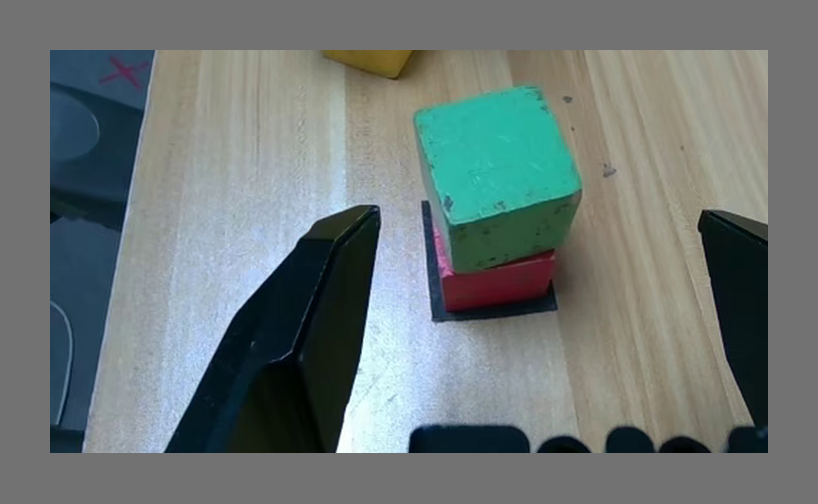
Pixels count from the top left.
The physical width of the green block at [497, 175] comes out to 4.5 cm.
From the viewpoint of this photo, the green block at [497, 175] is 16.9 cm away.
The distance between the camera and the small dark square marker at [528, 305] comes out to 22.9 cm.
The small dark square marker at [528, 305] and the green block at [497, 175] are 7.9 cm apart.
